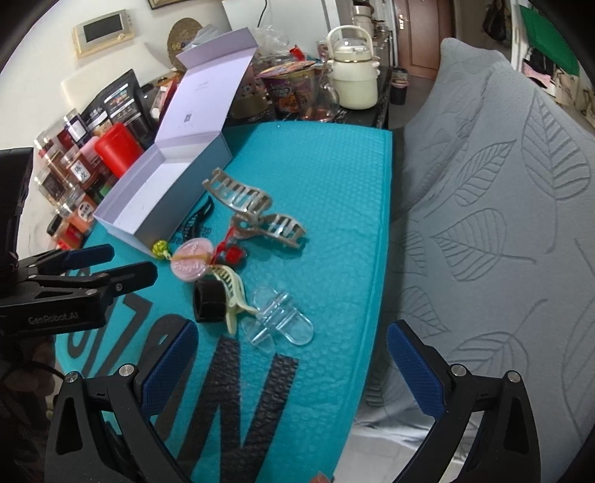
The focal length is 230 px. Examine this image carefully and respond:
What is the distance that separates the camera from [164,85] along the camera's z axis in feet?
1.690

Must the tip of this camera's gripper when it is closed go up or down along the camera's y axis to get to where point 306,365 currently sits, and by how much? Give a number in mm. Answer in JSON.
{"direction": "down", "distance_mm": 61}

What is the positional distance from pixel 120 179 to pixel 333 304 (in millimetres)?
480

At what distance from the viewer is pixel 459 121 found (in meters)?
0.349

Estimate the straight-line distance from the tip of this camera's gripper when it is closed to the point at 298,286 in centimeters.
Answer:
9.7

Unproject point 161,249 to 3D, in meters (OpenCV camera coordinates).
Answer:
(-0.174, -0.005, 0.270)

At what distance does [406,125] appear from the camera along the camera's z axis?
66.6cm

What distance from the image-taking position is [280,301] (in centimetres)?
20.6

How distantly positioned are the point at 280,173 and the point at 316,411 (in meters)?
0.300

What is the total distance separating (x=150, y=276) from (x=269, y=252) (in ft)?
0.450

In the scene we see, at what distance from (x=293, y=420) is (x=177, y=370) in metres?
0.127

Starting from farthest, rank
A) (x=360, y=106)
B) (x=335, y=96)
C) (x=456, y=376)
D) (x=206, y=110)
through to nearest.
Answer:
(x=360, y=106)
(x=206, y=110)
(x=335, y=96)
(x=456, y=376)

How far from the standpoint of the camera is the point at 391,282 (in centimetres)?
36.4

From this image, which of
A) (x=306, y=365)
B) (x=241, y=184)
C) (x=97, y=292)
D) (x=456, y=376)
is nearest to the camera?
(x=456, y=376)

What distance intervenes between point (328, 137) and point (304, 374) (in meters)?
0.335

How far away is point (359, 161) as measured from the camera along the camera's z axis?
0.955 ft

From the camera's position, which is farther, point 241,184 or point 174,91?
point 174,91

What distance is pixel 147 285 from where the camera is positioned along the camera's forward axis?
14.1cm

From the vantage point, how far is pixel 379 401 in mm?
267

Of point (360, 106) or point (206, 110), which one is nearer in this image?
point (206, 110)

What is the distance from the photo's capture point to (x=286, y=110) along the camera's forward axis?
45.5 cm

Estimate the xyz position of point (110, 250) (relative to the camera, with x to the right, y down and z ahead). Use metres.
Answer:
(-0.186, -0.003, 0.180)

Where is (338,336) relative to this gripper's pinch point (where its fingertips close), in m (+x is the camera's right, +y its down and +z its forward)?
(0.039, 0.036, 0.061)

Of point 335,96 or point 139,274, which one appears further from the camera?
point 335,96

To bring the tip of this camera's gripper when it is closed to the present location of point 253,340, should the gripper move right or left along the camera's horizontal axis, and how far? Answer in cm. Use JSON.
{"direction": "left", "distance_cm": 3.7}

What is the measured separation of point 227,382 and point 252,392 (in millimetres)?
28

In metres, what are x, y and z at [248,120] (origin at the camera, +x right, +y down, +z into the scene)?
(-0.110, -0.329, 0.489)
